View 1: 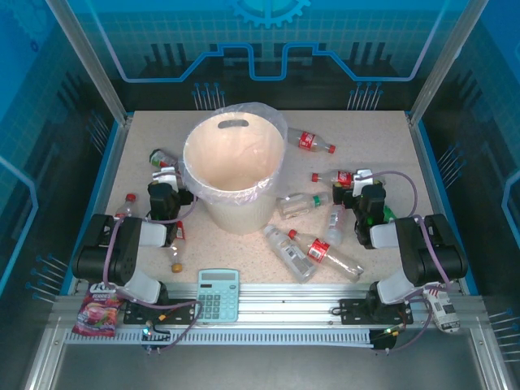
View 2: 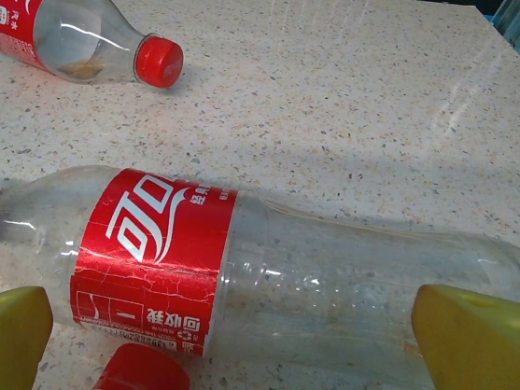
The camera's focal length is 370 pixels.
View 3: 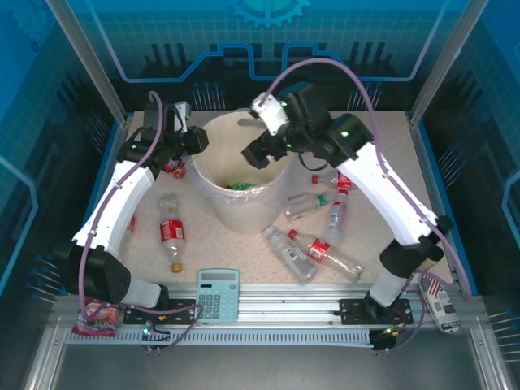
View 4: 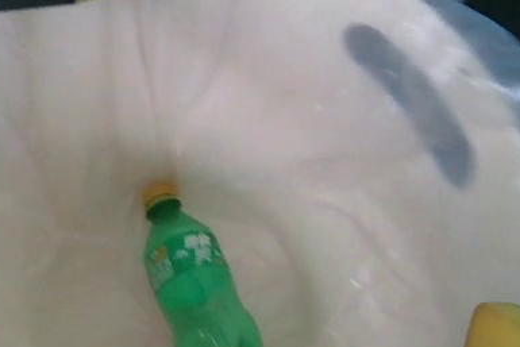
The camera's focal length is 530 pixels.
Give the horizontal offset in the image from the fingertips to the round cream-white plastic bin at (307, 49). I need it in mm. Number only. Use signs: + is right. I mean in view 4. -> 53
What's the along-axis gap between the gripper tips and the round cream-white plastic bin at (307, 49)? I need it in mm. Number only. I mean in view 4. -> 196
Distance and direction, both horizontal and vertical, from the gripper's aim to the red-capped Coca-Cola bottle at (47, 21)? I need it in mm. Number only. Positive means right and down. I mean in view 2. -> -112, -55
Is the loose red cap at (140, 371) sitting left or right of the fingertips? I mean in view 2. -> left
